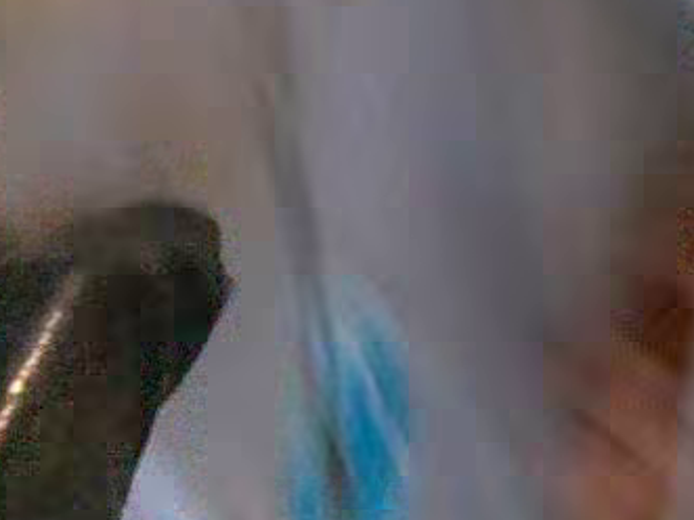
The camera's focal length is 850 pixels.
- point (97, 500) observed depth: 71 millimeters
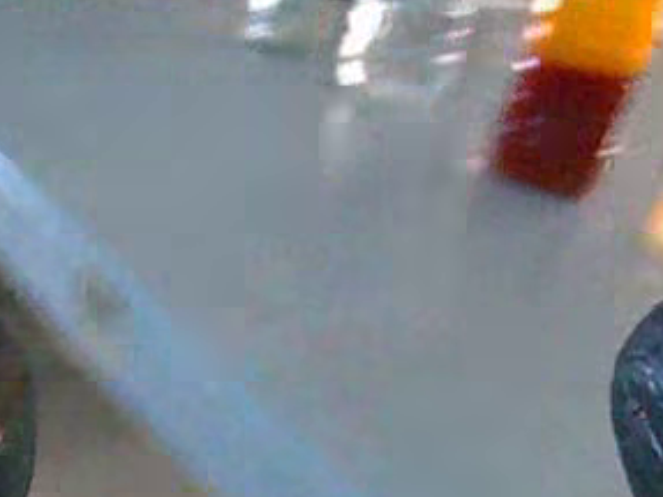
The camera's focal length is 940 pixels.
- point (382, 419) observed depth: 227 millimeters
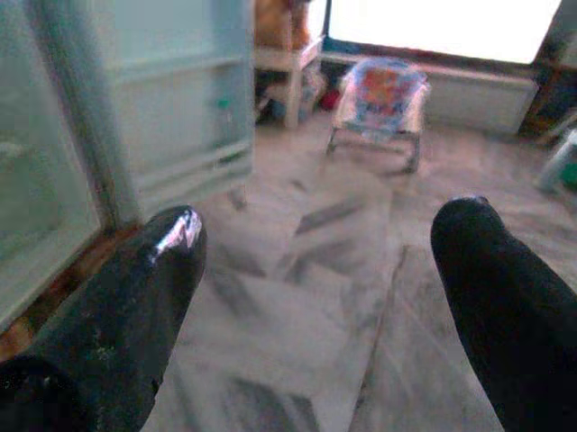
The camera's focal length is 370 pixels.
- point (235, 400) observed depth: 831 millimeters
